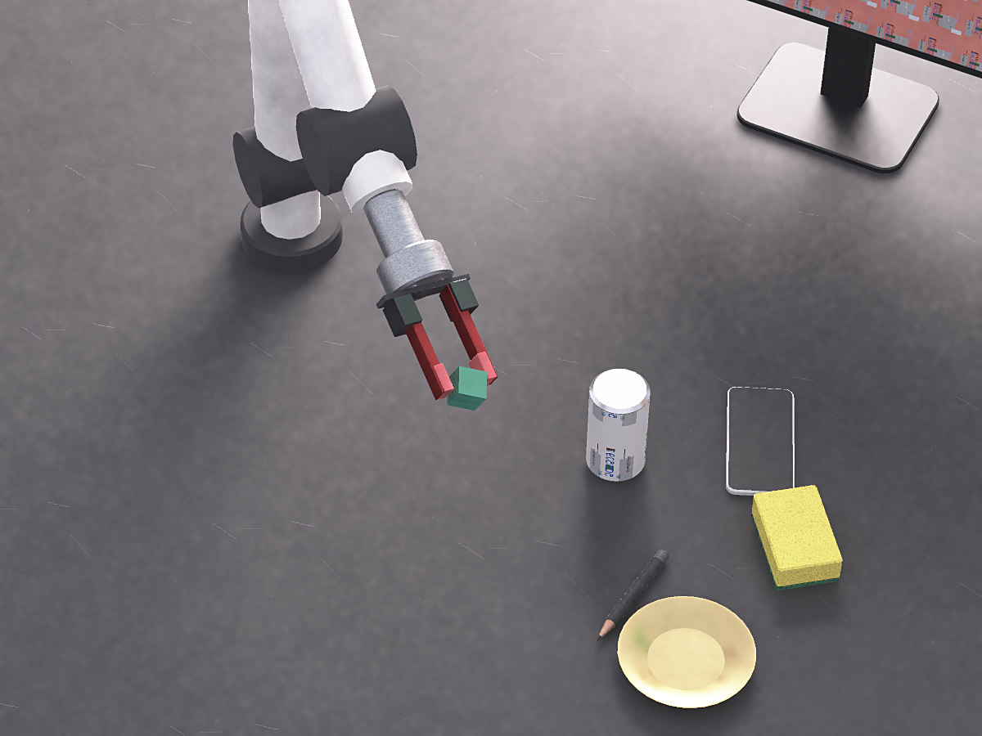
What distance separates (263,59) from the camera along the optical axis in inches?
125.42

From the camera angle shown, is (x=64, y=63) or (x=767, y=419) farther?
(x=64, y=63)

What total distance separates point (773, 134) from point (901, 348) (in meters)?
0.377

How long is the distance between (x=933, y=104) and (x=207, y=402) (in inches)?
39.67

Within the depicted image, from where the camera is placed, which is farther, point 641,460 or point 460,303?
point 641,460

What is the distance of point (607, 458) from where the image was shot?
10.366ft

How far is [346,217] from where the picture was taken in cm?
346.8

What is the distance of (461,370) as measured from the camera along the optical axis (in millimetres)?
2950

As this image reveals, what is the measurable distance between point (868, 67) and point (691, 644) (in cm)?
87.8

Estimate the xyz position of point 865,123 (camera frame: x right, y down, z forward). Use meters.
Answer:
(0.465, -0.304, 3.572)

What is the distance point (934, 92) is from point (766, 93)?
0.697 feet

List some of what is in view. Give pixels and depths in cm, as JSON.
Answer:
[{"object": "sponge", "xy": [796, 537], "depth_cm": 309.3}, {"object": "can", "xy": [617, 424], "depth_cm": 311.5}]

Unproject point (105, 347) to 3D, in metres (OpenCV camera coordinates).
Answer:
(-0.445, -0.024, 3.321)

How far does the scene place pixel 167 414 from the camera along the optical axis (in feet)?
10.672

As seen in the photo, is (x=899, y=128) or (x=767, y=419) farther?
(x=899, y=128)

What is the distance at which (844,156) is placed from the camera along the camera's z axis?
353.4cm

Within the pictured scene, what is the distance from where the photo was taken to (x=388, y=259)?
9.739 feet

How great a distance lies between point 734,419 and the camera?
3.244 meters
